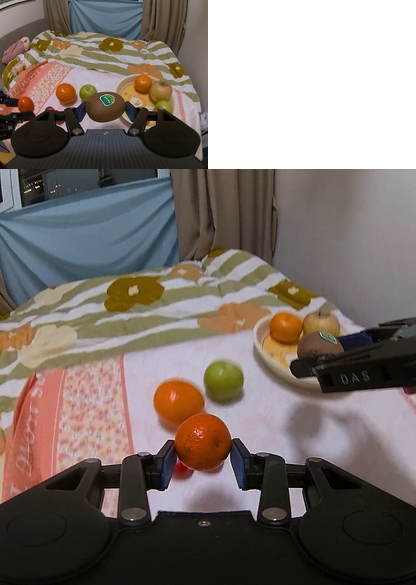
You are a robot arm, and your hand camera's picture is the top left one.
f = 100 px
Q1. Which has more distance from the camera: the kiwi at [105, 107] or the surface at [143, 122]?
A1. the kiwi at [105, 107]

Q2. From the camera's point of view, is the surface at [51, 31] or the surface at [29, 110] farther away?
A2. the surface at [51, 31]

Q3. The surface at [135, 31] is it farther from camera than the surface at [104, 49]?
A3. yes

Q4. What's the depth to the surface at [95, 21]? A rough figure will do.
A4. approx. 131cm

Q5. How far from the camera would you say the surface at [137, 25] is? A rough figure will do.
A5. approx. 122cm

Q6. How far do you reckon the surface at [51, 31] is from the kiwi at [105, 107]? A rough figure will do.
A6. approx. 152cm

Q7. So how far is the surface at [143, 122] from the surface at [104, 49]? A rough figure will do.
A7. approx. 90cm

